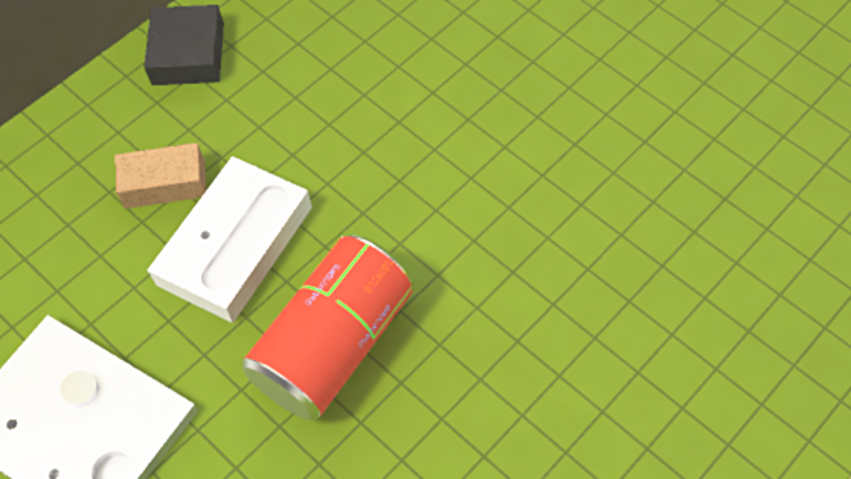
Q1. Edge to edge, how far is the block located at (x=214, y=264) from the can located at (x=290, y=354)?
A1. 0.04 m

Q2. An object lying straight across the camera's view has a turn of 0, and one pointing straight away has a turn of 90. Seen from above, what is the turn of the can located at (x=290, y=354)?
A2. 56 degrees

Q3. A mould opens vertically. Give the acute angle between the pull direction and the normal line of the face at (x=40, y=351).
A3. 0 degrees

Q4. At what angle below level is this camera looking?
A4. 61 degrees

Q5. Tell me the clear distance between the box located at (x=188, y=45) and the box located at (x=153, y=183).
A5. 0.08 m

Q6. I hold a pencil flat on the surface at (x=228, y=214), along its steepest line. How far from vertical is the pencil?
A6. 90 degrees

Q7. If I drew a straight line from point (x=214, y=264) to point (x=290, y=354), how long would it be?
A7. 0.13 m

